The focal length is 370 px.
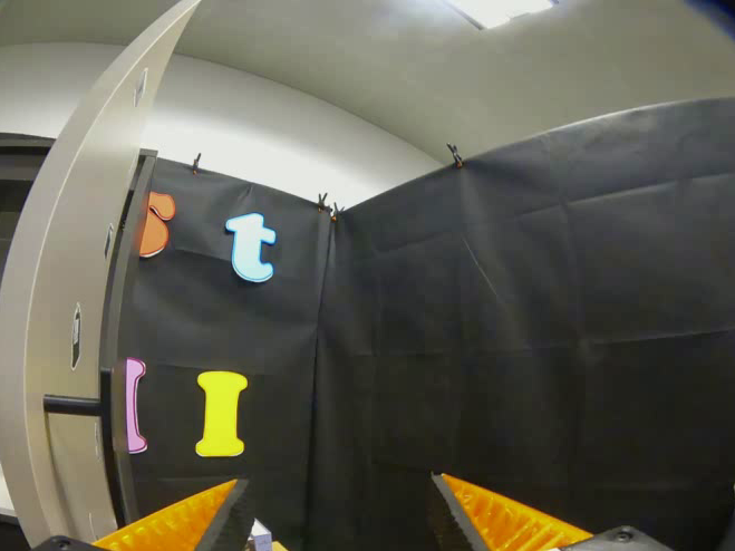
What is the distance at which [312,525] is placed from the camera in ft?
3.26

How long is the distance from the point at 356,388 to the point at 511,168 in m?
0.91

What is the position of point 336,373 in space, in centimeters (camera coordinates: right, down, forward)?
(-10.3, 37.3, 116.7)

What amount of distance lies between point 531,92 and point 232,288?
2059 mm

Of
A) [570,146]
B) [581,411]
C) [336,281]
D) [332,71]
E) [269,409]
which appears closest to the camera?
[581,411]

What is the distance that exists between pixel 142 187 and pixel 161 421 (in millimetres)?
752

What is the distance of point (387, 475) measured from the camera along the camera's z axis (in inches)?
35.70

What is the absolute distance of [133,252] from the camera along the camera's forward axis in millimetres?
452

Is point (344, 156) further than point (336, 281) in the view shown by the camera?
Yes

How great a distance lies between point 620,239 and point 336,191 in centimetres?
122.6

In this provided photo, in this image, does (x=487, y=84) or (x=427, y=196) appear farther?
(x=487, y=84)

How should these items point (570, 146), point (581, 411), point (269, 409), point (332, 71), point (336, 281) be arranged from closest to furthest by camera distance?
point (581, 411) < point (570, 146) < point (269, 409) < point (336, 281) < point (332, 71)

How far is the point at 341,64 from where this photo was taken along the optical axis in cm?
171.2

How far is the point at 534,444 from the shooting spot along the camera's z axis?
0.68 meters

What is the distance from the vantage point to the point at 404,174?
214.2cm

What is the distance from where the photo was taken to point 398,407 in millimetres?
968

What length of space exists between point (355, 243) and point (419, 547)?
3.854 ft

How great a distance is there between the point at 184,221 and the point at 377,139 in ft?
4.78

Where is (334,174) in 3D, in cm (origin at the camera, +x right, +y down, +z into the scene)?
(-15.7, -57.4, 172.5)

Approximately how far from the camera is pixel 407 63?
1684mm

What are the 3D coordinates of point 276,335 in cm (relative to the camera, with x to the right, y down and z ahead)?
(-30.4, 22.2, 115.0)

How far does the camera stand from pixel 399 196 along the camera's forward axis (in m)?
1.24

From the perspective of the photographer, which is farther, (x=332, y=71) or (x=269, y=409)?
(x=332, y=71)
